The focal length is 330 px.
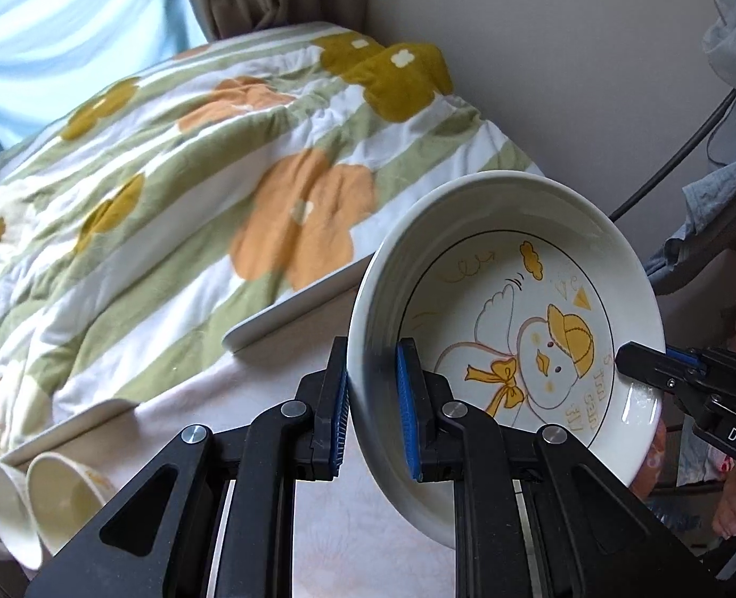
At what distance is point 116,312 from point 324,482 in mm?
419

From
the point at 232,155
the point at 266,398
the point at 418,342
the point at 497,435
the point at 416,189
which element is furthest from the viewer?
the point at 416,189

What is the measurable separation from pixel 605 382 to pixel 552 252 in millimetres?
81

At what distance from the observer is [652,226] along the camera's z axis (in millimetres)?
536

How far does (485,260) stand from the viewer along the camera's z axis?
143mm

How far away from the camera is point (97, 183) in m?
0.479

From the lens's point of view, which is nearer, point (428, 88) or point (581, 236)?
point (581, 236)

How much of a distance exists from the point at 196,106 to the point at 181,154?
0.265 meters

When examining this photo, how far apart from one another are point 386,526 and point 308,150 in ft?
1.904

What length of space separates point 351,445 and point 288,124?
1.866 feet

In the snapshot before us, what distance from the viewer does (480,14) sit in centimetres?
57.5

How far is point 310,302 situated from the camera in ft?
0.829

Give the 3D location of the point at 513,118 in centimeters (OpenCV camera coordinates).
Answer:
(38.9, -47.1, 71.5)

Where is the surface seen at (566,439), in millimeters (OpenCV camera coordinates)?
(48, 36, 65)

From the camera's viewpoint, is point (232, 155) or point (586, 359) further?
point (232, 155)

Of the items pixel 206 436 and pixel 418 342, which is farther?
pixel 418 342

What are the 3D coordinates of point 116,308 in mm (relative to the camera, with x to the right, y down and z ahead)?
(-393, 26, 406)

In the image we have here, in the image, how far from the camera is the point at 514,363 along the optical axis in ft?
0.459

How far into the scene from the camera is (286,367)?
0.811ft

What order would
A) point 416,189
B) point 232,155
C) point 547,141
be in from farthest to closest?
point 547,141 > point 416,189 > point 232,155

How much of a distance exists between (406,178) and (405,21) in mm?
712

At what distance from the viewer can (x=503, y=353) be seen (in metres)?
0.140

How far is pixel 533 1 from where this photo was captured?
0.439 metres
